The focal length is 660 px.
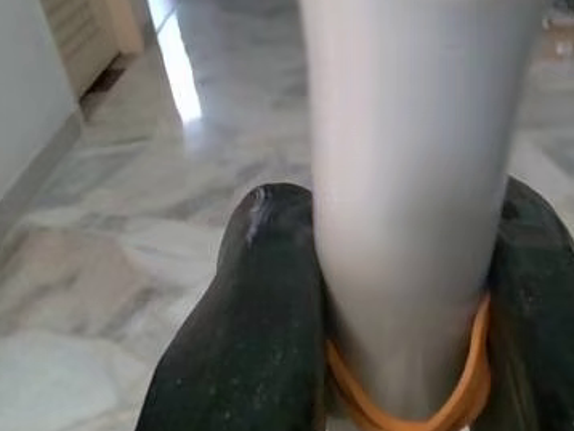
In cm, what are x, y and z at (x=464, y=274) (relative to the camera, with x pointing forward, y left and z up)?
(6.8, -1.9, -0.6)

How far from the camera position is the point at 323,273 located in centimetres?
7.3

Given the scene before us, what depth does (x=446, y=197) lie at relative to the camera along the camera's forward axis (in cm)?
6.2

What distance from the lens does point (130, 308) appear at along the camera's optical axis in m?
1.262

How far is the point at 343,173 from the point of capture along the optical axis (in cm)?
6.5

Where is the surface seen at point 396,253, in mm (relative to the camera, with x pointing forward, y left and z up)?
(65, -11, -4)

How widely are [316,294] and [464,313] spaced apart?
0.017m

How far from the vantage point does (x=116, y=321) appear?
48.81 inches

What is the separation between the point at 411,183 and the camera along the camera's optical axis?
0.062 metres

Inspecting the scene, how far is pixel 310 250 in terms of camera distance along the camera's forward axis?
0.073 metres

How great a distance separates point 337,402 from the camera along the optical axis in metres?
0.077

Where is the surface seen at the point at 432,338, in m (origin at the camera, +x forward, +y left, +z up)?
(0.071, -0.016, -0.014)

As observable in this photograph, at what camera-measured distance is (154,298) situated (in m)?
1.273

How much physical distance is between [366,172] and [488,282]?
0.021 meters
